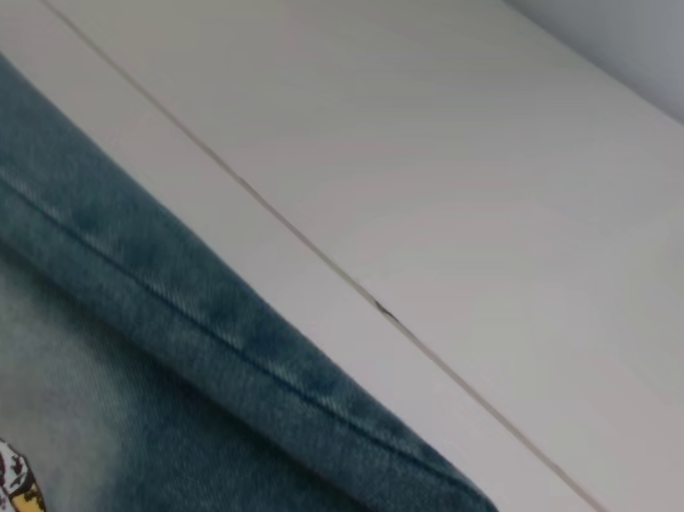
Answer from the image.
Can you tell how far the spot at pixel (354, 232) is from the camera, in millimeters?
about 419 mm
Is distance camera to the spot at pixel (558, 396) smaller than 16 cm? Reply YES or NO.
NO
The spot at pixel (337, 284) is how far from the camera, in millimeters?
about 378 mm
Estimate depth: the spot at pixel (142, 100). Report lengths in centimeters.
about 44.1 cm
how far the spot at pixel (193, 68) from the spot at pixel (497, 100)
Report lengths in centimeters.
about 28.1 cm
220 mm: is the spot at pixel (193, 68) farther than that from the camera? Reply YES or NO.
YES
